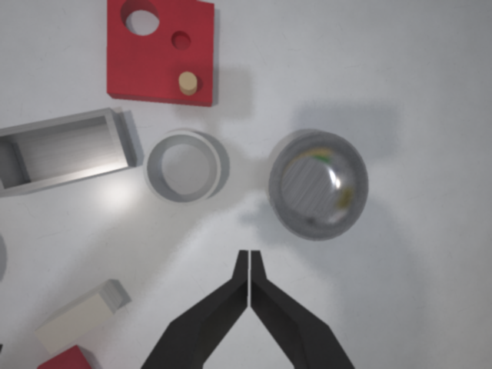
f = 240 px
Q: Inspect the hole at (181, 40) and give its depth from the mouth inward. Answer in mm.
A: 9
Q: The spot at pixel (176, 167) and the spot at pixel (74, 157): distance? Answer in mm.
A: 96
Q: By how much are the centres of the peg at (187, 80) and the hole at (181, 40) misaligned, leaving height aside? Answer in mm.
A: 45
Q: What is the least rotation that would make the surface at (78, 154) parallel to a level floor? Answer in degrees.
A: 0
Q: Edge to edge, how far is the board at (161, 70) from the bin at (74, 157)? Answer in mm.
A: 17
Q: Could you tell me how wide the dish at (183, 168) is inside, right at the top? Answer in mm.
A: 66
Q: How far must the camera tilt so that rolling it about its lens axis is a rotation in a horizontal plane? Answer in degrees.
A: 13
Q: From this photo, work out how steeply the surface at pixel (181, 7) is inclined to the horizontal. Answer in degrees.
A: 0
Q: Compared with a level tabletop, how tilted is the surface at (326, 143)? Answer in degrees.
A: 58
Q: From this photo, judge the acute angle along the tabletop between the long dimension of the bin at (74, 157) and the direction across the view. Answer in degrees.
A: 15
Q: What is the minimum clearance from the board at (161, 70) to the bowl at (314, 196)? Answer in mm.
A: 87
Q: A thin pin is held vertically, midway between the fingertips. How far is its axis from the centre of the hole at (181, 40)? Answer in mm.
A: 180
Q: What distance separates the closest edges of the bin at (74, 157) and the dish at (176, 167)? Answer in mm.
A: 12
